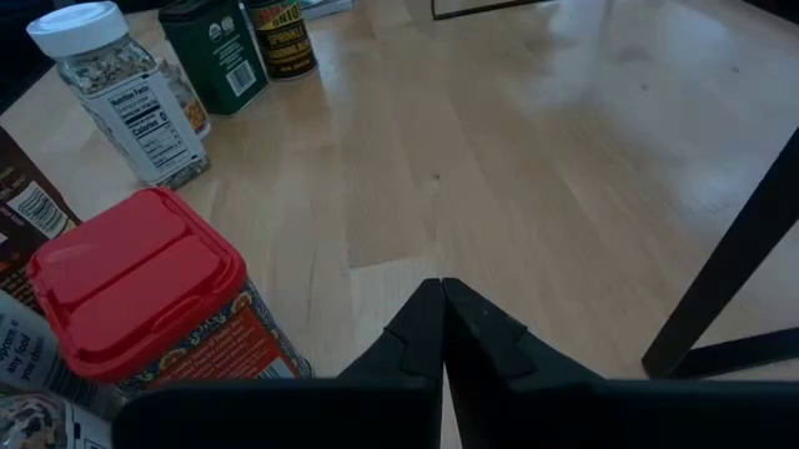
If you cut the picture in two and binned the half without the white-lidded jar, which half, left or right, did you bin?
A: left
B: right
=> B: right
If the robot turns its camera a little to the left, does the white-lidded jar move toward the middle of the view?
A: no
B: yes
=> B: yes
